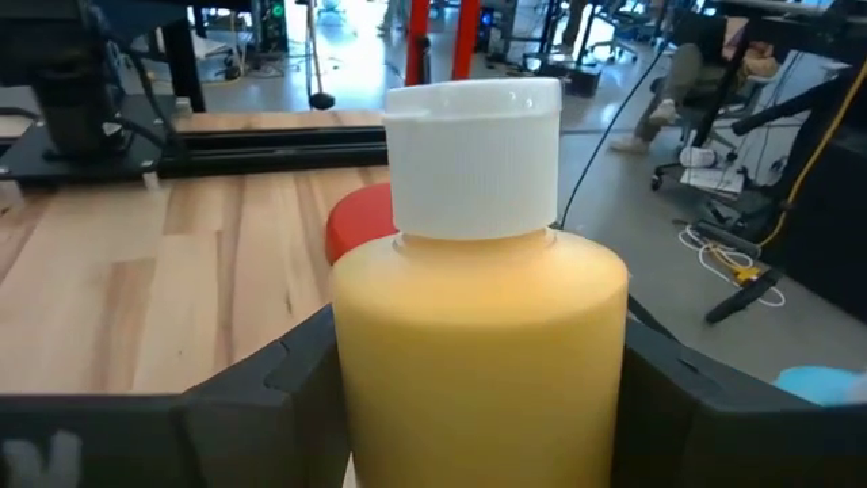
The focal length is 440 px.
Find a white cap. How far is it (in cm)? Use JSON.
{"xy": [473, 143], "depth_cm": 6.5}
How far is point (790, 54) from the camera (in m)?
2.291
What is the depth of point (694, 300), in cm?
173.2
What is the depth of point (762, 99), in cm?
258.8
